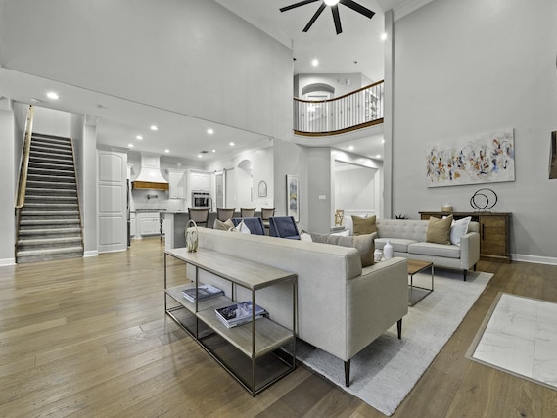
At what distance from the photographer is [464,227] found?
3549mm

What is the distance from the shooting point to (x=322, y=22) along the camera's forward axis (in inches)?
265

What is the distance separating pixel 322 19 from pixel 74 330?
7885 mm

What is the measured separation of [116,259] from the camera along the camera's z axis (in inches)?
202

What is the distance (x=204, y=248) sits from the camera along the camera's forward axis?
8.92ft

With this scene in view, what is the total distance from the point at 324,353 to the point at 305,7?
737 cm

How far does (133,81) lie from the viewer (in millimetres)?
4648

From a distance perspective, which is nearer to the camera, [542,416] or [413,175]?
[542,416]

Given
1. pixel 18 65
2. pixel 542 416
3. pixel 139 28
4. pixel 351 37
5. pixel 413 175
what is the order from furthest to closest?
pixel 351 37 > pixel 413 175 > pixel 139 28 > pixel 18 65 > pixel 542 416

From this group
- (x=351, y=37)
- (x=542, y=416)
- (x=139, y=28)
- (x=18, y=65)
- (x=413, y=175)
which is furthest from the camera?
(x=351, y=37)

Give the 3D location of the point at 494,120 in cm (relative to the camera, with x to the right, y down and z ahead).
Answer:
(396, -161, 460)

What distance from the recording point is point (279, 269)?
1.73 metres

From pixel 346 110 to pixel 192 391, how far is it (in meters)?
8.03

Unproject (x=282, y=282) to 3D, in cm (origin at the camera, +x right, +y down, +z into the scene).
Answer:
(3, 45, 158)

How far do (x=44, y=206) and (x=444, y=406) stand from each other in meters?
7.41

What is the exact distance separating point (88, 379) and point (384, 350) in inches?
73.0

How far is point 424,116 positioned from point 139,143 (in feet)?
24.6

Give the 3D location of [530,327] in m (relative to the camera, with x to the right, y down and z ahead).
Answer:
(2.05, 0.96, 2.03)

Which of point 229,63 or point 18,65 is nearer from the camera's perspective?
point 18,65

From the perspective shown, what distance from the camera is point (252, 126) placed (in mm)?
6561

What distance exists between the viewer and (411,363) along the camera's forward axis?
1.61 metres

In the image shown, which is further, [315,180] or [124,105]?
[315,180]

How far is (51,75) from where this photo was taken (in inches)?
152
